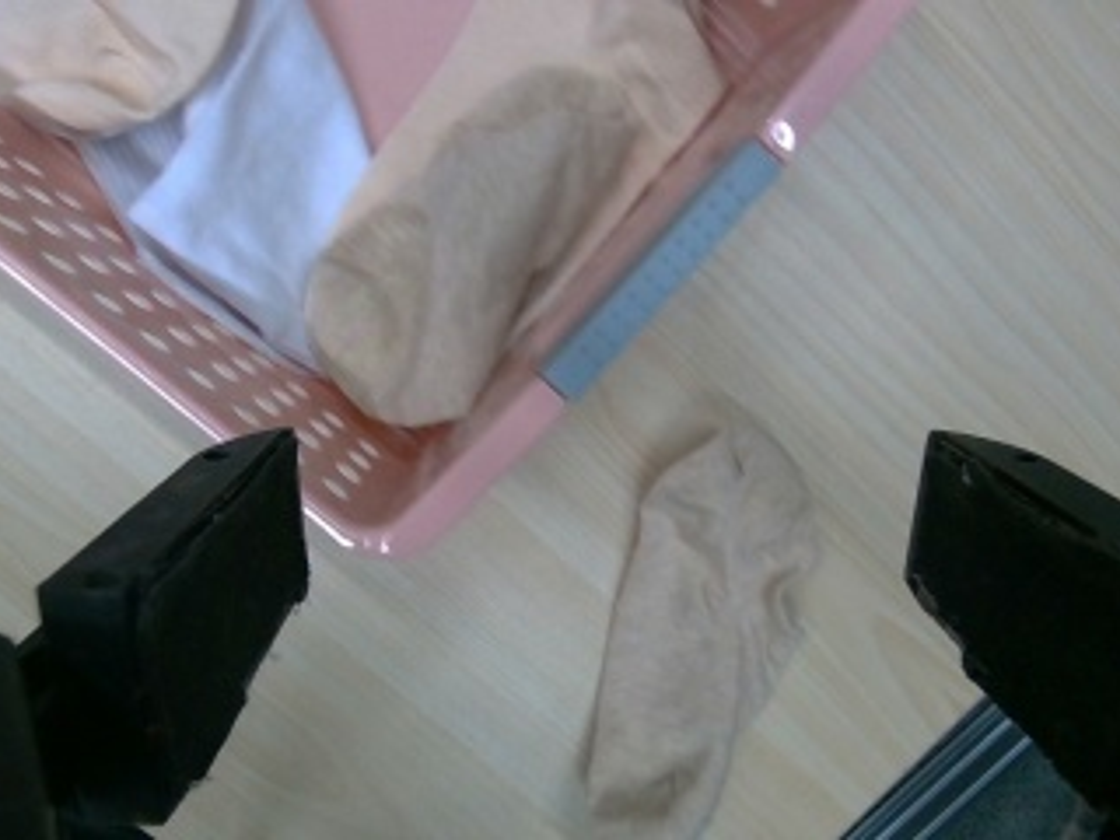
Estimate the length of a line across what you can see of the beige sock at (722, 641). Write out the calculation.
Physical size ≈ 6.9 cm
Edges: (613, 615), (786, 657)
Size in pixels = √((786 − 613)² + (657 − 615)²) = 178 px
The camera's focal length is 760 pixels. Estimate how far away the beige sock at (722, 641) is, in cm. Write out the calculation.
Depth = focal length × physical size ÷ size in pixels = 760 × 6.9 ÷ 178 = 29.5 cm
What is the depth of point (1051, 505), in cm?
7.1
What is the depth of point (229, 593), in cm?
7.7
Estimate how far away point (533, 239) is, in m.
0.23
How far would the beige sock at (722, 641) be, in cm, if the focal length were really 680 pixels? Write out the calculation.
Depth = focal length × physical size ÷ size in pixels = 680 × 6.9 ÷ 178 = 26.4 cm
